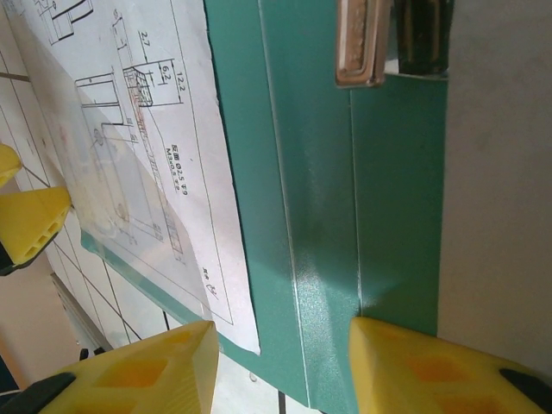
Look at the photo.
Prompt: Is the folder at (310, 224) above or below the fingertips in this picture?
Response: Above

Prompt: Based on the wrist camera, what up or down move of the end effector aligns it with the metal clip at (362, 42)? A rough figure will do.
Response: Up by 72 millimetres

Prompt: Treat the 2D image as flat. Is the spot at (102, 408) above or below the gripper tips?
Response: Below

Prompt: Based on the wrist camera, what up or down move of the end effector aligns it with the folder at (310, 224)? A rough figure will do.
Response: Up by 31 millimetres

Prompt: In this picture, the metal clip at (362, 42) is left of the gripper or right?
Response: Right

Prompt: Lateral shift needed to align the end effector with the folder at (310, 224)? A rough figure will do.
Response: Right by 7 millimetres

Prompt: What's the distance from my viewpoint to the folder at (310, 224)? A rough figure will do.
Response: Roughly 87 millimetres

